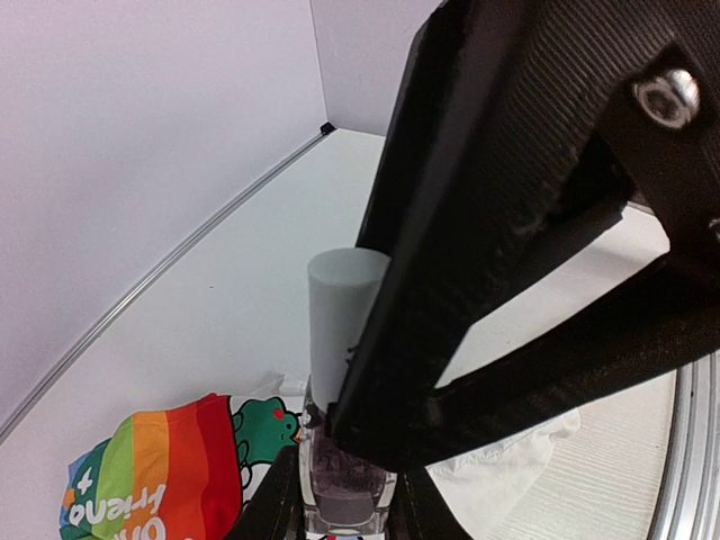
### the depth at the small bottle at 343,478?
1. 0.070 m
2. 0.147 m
1

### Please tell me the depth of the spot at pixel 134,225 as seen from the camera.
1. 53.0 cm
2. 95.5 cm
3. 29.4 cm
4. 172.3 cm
1

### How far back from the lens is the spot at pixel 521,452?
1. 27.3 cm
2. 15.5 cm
1

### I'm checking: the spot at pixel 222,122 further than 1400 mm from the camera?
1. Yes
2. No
2

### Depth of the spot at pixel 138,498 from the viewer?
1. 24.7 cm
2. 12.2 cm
1

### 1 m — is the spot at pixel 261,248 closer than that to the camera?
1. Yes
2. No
1

